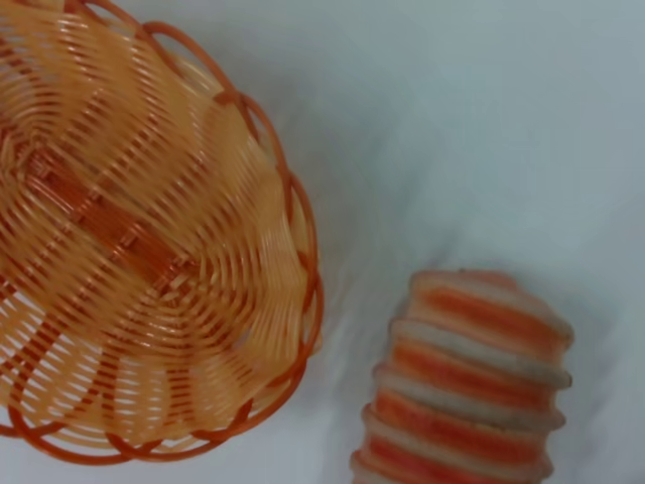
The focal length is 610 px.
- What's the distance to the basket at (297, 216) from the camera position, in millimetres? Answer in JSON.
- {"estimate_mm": 193}
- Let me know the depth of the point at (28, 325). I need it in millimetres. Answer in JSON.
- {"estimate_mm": 223}
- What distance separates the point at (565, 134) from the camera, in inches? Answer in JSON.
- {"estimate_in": 8.6}
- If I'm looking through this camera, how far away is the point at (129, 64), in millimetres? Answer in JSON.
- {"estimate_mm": 211}
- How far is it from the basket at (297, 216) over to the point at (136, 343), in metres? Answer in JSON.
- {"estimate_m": 0.080}
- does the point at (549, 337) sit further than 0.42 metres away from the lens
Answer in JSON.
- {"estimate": false}
